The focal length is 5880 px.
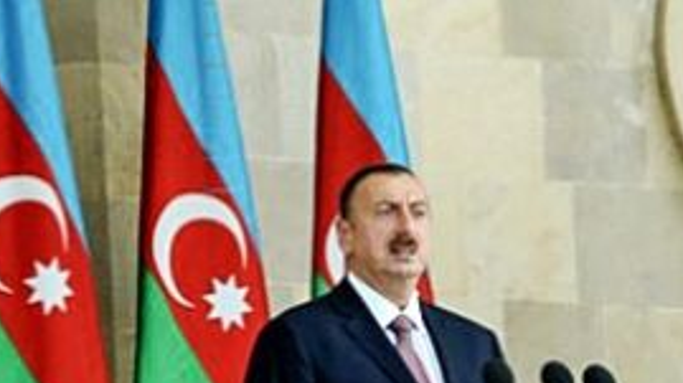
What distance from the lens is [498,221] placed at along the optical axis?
45.6ft

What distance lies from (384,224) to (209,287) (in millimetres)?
2289

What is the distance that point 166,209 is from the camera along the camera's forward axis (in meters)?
13.0

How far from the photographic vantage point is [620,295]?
14070mm

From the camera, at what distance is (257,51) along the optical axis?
13.6m

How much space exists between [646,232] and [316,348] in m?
3.40

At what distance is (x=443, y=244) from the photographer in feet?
45.4

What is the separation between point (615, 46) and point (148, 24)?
1.48 meters

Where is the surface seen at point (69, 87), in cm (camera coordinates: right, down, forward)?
(-62, -24, 1349)

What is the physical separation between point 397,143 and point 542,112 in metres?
0.77

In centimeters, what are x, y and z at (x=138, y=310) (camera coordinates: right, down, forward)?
(-45, 26, 1301)

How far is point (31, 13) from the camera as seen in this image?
12987mm

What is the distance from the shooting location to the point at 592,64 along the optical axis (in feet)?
46.4

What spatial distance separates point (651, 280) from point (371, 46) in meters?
1.13

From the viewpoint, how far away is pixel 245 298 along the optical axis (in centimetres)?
1305

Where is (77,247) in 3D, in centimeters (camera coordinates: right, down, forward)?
(-58, 12, 1288)

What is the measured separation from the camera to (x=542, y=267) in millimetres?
13959

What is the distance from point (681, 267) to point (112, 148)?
1.54m
